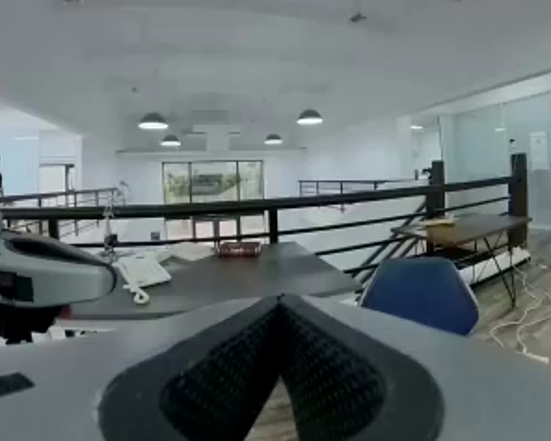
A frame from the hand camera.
camera range to the chair at pixel (423, 291):
1043 millimetres.
nearest to cam (pixel (538, 207)|pixel (47, 274)):
Pixel (47, 274).
pixel (213, 294) depth value:
1056 millimetres.
pixel (64, 253) range from camera:
220 millimetres.
measured distance the chair at pixel (423, 291) to pixel (538, 207):
4887 millimetres.
further back: pixel (516, 253) or pixel (103, 274):
Pixel (516, 253).
